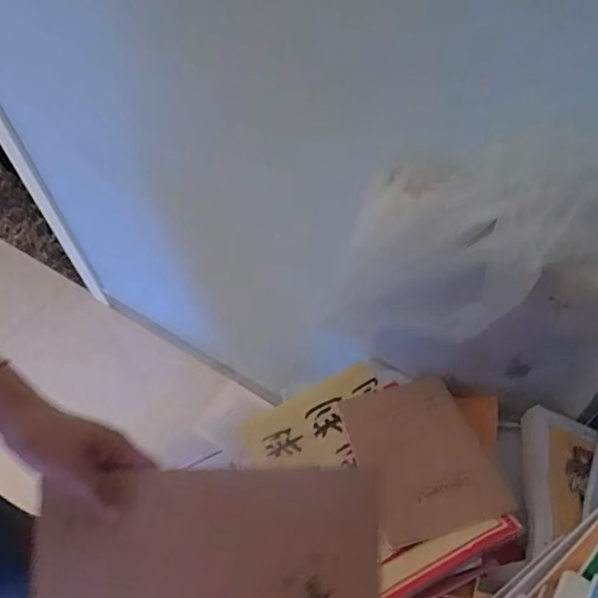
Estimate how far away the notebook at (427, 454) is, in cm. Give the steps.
Edges: (403, 384), (451, 533)
Real span: about 18.3 cm
Span in pixels = sqrt((451 - 403)^2 + (533 - 384)^2) = 157 px
Focal length: about 540 px
Depth = focal length * real span / span in pixels = 540 * 18.3 / 157 = 62.9 cm
